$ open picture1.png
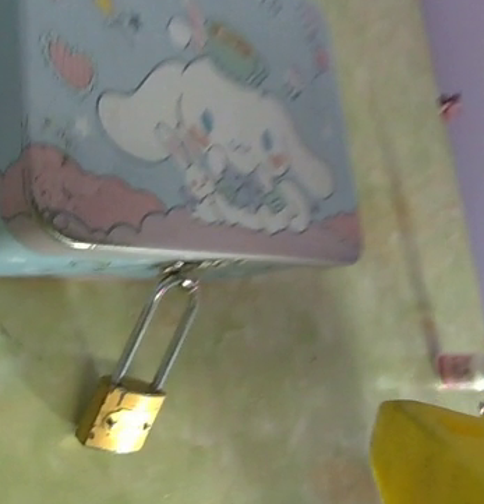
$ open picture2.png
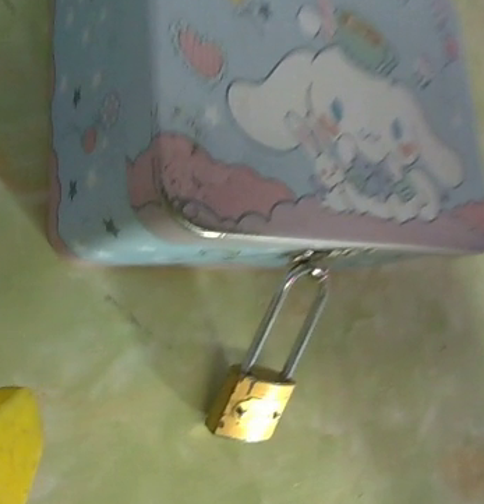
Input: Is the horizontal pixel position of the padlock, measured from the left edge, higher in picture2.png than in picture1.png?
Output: yes
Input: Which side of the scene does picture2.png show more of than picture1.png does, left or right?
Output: left
